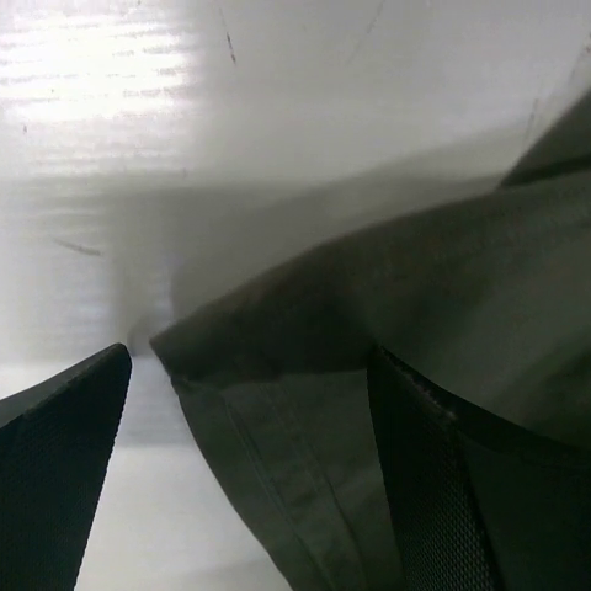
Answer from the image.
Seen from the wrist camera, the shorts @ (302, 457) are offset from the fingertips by 0.019 m right.
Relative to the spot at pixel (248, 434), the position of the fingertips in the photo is higher.
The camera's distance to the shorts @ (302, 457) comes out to 0.170 m.
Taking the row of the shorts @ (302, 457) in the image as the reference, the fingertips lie above it.
